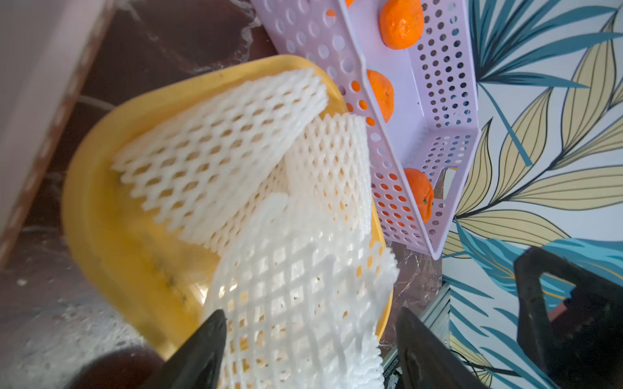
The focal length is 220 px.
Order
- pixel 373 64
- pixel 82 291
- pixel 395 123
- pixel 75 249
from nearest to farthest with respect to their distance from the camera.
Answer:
1. pixel 75 249
2. pixel 82 291
3. pixel 373 64
4. pixel 395 123

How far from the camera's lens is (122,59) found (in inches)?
4.91

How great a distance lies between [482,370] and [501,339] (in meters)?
0.105

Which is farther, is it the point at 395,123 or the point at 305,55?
the point at 395,123

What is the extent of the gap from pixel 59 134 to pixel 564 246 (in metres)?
0.692

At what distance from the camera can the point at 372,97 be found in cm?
15.9

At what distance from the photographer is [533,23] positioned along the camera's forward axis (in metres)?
0.410

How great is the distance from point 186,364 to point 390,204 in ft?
0.732

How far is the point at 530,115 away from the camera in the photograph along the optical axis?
1.397ft

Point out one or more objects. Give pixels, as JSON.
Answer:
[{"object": "white foam net", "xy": [296, 295]}]

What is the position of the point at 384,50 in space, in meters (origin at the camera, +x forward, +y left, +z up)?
(0.305, -0.103, 0.189)

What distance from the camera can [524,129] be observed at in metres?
0.434

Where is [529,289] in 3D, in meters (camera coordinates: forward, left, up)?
(0.121, -0.121, -0.050)

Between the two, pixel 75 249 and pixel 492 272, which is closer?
pixel 75 249

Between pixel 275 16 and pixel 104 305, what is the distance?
217 millimetres

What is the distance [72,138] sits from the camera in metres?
0.114

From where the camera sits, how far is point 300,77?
11.1cm

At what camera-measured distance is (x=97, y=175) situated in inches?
3.13
